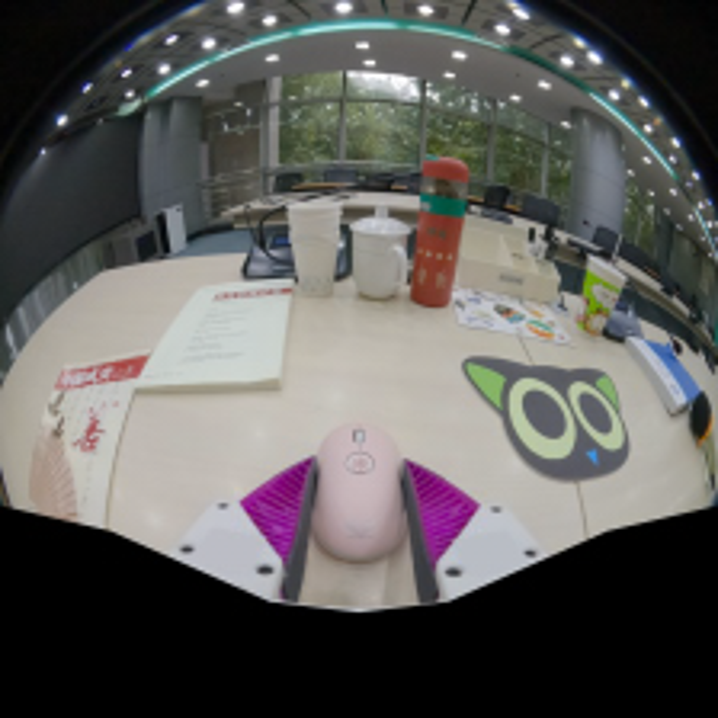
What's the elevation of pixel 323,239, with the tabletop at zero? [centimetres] about 9.2 cm
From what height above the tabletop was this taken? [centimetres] about 18.9 cm
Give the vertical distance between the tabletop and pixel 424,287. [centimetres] about 3.1 cm
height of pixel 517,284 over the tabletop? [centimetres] about 2.7 cm
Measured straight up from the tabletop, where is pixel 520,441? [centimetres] about 0.0 cm
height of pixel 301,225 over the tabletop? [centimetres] about 11.4 cm
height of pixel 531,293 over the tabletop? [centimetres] about 1.7 cm
